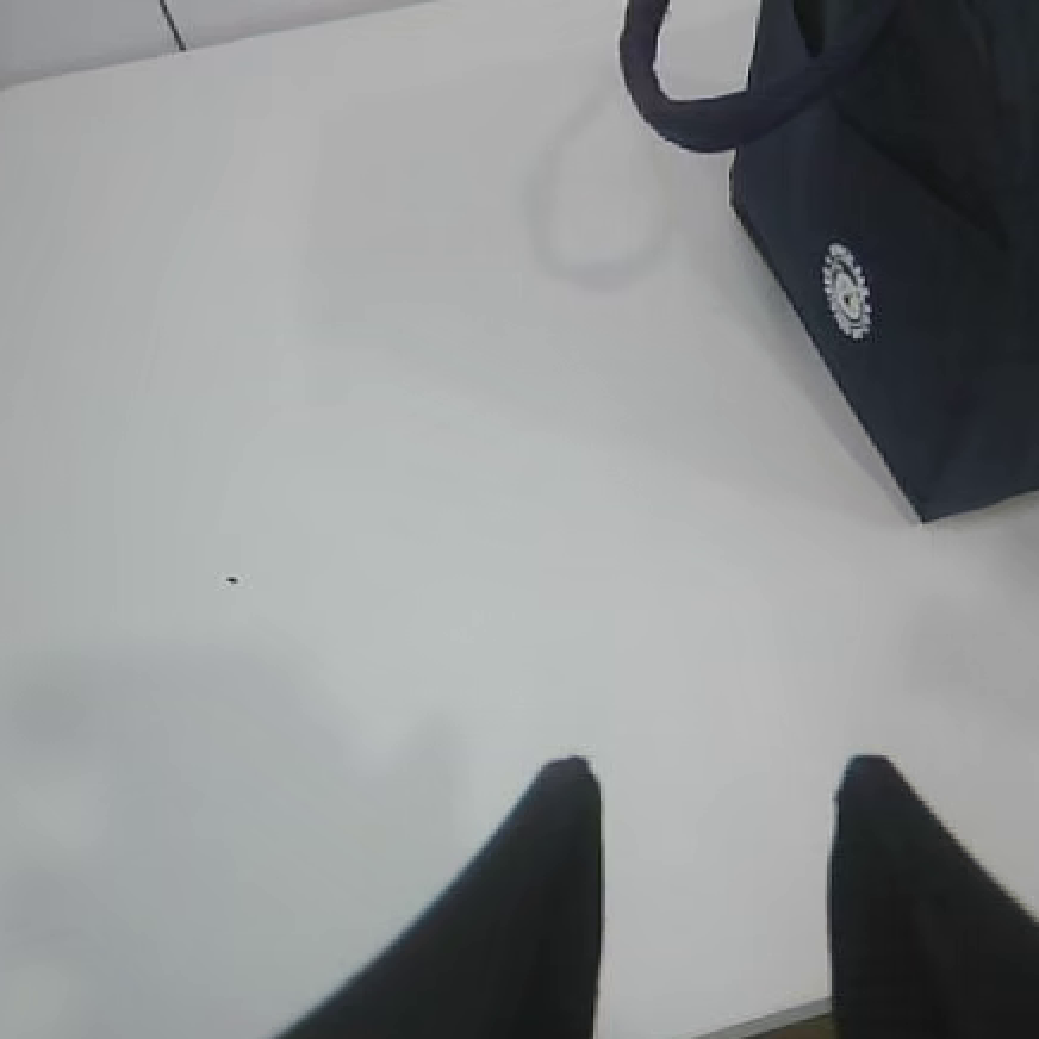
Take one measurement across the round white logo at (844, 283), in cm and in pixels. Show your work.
Actual size ≈ 3.6 cm
Edges: (831, 244), (862, 337)
Apparent size = sqrt((862 - 831)^2 + (337 - 244)^2) = 98 px
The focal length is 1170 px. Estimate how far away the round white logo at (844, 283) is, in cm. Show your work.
Depth = focal length * actual size / apparent size = 1170 * 3.6 / 98 = 43.0 cm
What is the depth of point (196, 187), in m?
0.588
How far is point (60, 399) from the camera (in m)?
0.499
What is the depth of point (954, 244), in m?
0.360
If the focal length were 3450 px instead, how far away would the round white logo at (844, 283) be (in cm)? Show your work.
Depth = focal length * actual size / apparent size = 3450 * 3.6 / 98 = 126.7 cm
